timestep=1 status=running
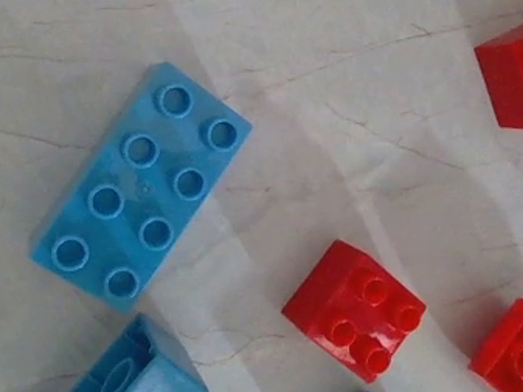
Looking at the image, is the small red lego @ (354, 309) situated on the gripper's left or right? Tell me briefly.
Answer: That's right.
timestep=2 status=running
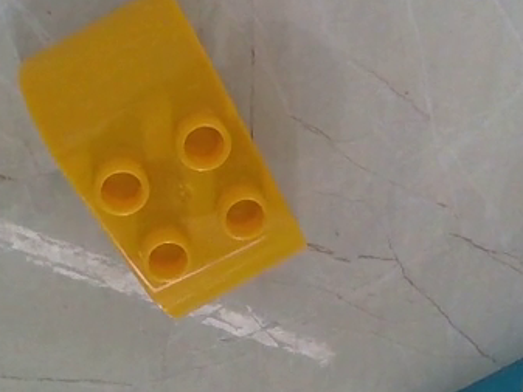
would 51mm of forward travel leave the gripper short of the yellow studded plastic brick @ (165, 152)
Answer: no
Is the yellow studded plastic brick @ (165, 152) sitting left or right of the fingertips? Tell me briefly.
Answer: Should be left.
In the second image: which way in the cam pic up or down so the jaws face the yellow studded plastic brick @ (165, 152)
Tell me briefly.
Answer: Up, in the camera frame.
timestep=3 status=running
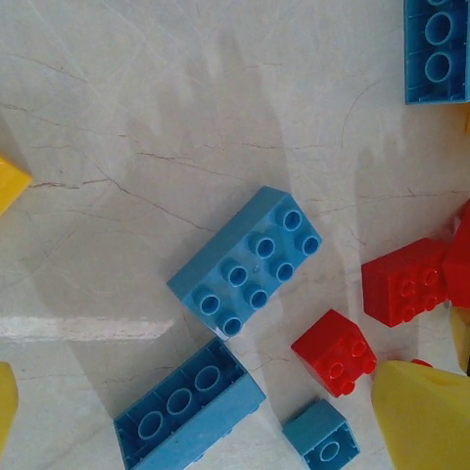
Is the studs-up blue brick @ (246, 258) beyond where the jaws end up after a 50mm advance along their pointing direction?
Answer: yes
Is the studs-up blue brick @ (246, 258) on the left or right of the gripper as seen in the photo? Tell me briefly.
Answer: Right, that's it.
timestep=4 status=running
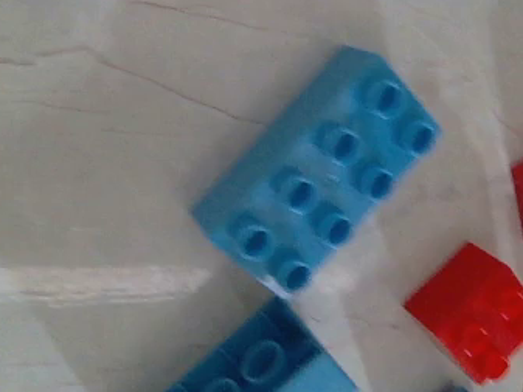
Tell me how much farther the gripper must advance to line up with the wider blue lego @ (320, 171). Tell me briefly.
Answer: Roughly 68mm ahead of the tips.
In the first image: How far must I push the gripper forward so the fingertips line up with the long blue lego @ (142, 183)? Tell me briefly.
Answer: Around 76mm to go.
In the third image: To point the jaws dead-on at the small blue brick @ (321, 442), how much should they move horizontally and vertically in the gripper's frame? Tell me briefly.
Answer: Shift it 71mm right and 121mm down.
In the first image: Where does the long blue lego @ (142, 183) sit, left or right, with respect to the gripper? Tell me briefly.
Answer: Confirmed: left.
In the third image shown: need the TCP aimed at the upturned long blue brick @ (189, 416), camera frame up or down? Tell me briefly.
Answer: In the picture, down.
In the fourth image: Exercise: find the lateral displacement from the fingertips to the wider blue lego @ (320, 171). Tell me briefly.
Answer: Estimate: 19mm right.
